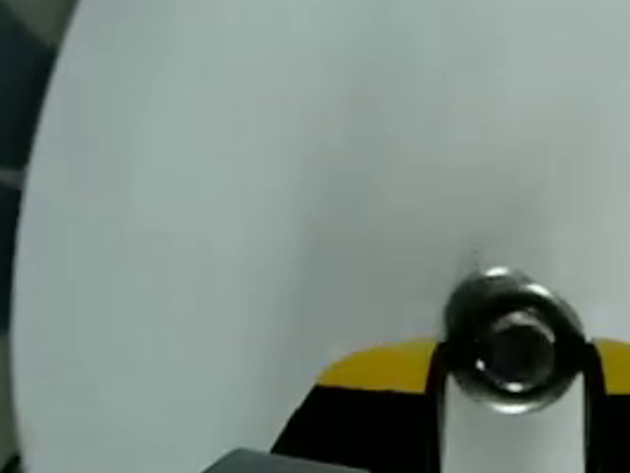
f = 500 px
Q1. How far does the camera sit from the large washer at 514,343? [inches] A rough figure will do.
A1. about 5 inches

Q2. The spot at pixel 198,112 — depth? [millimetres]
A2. about 205 millimetres

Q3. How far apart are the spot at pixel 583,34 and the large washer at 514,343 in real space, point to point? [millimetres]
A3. about 128 millimetres

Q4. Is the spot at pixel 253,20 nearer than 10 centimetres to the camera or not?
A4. no

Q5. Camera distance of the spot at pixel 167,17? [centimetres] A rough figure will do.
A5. about 21 centimetres

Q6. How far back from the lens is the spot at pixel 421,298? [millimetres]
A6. about 182 millimetres

